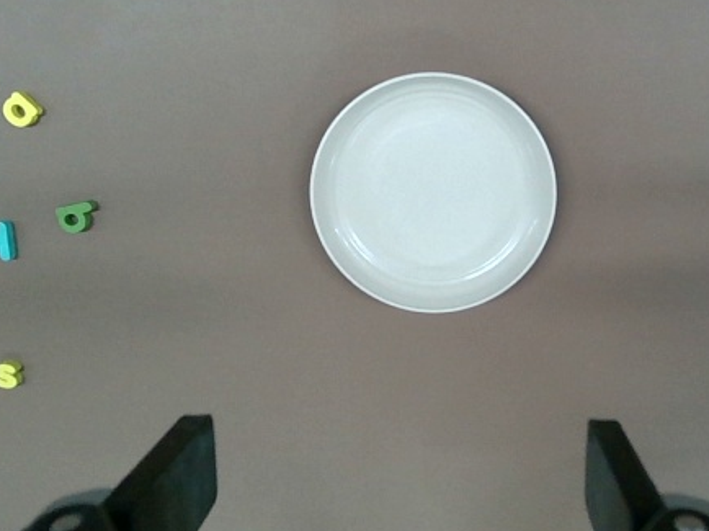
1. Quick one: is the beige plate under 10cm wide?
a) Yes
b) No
b
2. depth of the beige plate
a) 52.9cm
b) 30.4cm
a
